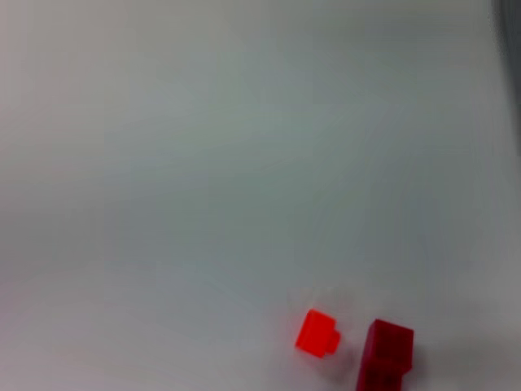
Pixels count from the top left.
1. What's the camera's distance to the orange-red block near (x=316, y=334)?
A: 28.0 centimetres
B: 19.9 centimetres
B
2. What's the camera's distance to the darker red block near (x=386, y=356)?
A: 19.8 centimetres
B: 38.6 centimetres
A
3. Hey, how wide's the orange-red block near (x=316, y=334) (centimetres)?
1.6 centimetres
